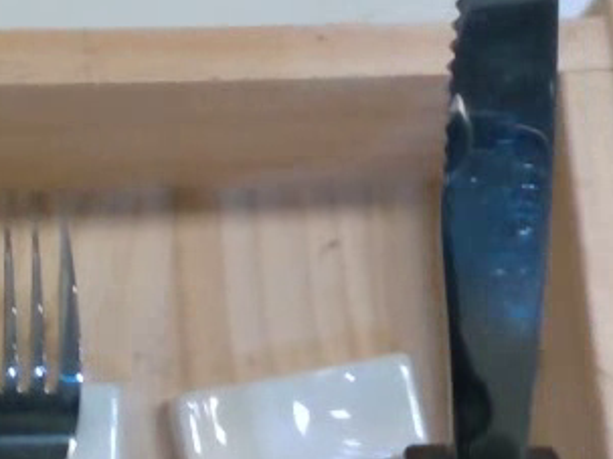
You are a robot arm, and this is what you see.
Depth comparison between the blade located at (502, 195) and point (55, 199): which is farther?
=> point (55, 199)
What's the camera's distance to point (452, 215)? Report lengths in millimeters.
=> 173 millimeters
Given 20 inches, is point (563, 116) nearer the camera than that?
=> yes
